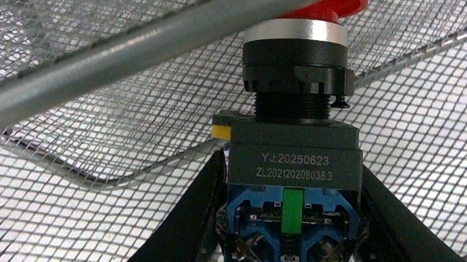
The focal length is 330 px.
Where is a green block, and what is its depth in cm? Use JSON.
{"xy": [293, 197], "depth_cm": 7.6}
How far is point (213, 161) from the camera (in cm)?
9.1
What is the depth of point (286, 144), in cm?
7.6
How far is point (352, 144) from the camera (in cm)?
7.7
